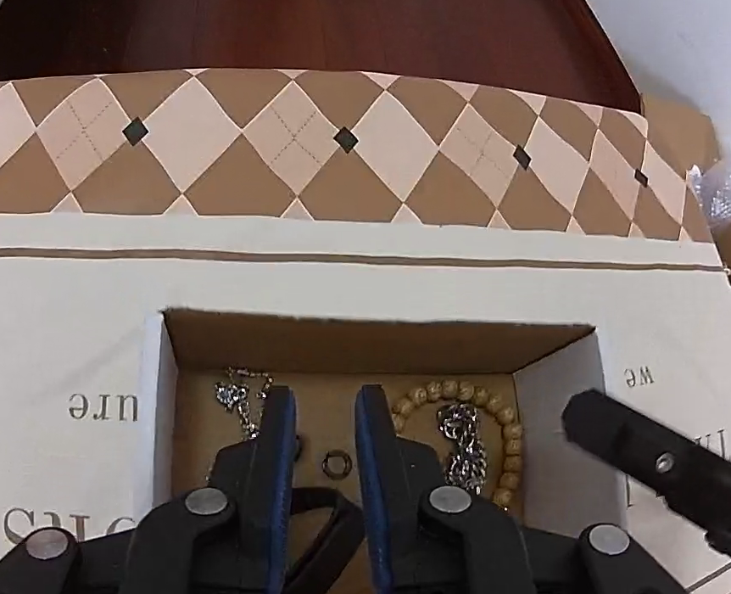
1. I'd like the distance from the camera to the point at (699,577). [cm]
25.9
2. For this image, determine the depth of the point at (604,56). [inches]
44.8
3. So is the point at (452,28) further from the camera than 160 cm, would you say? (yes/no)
no
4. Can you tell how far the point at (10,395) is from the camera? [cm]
19.5
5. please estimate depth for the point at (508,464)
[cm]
24.5
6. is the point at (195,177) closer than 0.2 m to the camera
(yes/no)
no
